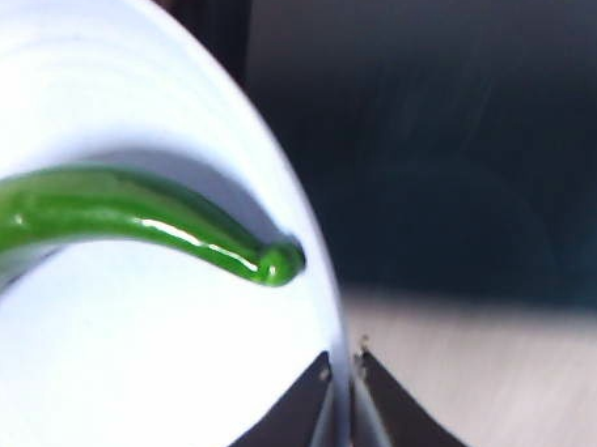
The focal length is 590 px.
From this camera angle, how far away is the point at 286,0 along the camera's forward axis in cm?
28.6

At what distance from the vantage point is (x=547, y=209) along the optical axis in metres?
0.222

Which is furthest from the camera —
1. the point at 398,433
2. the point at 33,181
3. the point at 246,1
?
the point at 246,1

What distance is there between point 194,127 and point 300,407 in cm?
8.0

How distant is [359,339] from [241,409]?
0.111 metres

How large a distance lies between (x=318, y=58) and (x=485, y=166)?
0.094 m

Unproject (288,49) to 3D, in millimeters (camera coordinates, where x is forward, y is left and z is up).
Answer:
(285, 4, 82)

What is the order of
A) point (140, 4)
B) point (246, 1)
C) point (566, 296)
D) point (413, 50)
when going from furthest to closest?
point (246, 1) → point (413, 50) → point (566, 296) → point (140, 4)

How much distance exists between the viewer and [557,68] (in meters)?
0.223

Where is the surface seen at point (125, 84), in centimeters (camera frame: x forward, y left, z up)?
(15.7, 4.4, 3.5)

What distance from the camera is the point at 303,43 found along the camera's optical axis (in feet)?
0.921

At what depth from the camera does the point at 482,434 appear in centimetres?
23.2

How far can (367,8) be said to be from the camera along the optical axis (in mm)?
265

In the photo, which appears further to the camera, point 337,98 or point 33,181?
point 337,98

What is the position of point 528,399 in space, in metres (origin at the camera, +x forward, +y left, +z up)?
(0.224, -0.090, -0.069)

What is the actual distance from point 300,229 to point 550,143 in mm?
145

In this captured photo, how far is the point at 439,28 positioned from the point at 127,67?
0.473 ft

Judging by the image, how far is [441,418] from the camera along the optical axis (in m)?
0.241

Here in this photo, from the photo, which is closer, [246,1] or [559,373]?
[559,373]

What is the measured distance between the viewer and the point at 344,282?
10.39 inches

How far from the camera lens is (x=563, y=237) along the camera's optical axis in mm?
218

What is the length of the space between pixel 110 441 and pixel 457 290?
139mm

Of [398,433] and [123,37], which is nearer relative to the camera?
[398,433]
